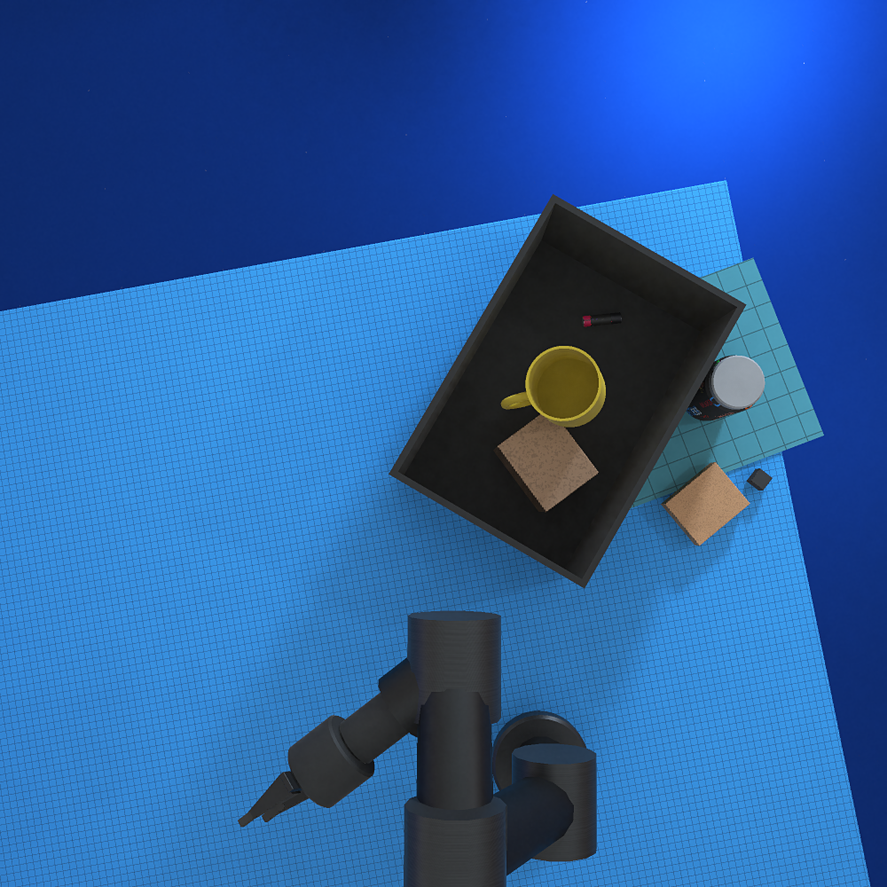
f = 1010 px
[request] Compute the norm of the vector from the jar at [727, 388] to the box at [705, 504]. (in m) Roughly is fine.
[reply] about 0.2 m
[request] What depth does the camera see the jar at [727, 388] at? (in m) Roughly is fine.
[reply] about 1.2 m
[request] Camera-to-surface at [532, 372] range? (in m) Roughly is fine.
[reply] about 1.2 m
